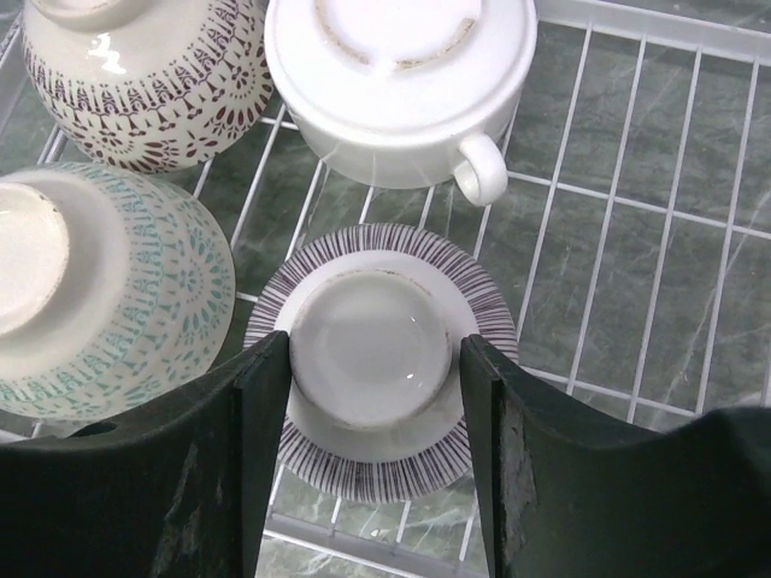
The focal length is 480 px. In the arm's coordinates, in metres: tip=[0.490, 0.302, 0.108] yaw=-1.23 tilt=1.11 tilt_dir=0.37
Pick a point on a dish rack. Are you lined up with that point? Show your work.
Dish rack: at (639, 129)
Going straight down, the gripper lands at: (384, 338)
Error right in the image: about 0.135 m
Error up in the image: about 0.129 m
Image right, in the arm's axes = (cos(yaw), sin(yaw)) = (cos(-1.23), sin(-1.23)) = (0.334, -0.942)
Image up, in the arm's axes = (-sin(yaw), cos(yaw)) = (0.942, 0.334)
Move = error right * image right + error up * image up = 0.135 * (0.334, -0.942) + 0.129 * (0.942, 0.334) = (0.167, -0.084) m
New position = tip + move = (0.490, 0.302) + (0.167, -0.084) = (0.657, 0.218) m
Length of the move = sqrt(0.167^2 + (-0.084)^2) = 0.187 m
Lined up (within 0.02 m)? 0.187 >= 0.02, so no
